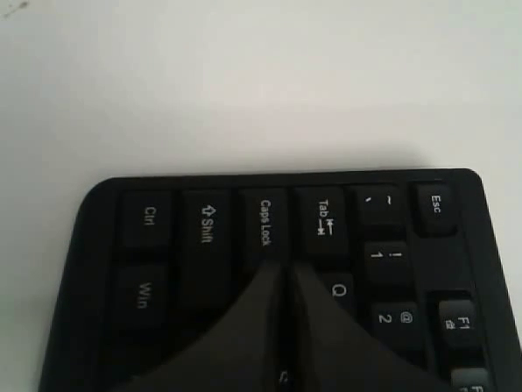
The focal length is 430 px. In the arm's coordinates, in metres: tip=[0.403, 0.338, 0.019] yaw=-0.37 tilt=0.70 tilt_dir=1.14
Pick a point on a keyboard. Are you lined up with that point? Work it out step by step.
Keyboard: pixel (150, 220)
Where the gripper would land, going straight down: (279, 319)
Gap right in the picture ≈ -0.042 m
Gap up in the picture ≈ 0.029 m
Picture right, in the arm's axes = (cos(yaw), sin(yaw)) = (cos(-0.37), sin(-0.37)) = (0.932, -0.362)
Picture up, in the arm's axes = (-sin(yaw), cos(yaw)) = (0.362, 0.932)
Move = gap right × picture right + gap up × picture up = -0.042 × (0.932, -0.362) + 0.029 × (0.362, 0.932) = (-0.029, 0.042) m
Goal = tip + move = (0.403, 0.338) + (-0.029, 0.042) = (0.374, 0.380) m
Distance to move = √((-0.029)² + 0.042²) = 0.051 m
Lined up (within 0.02 m)? 0.051 ≥ 0.02, so no
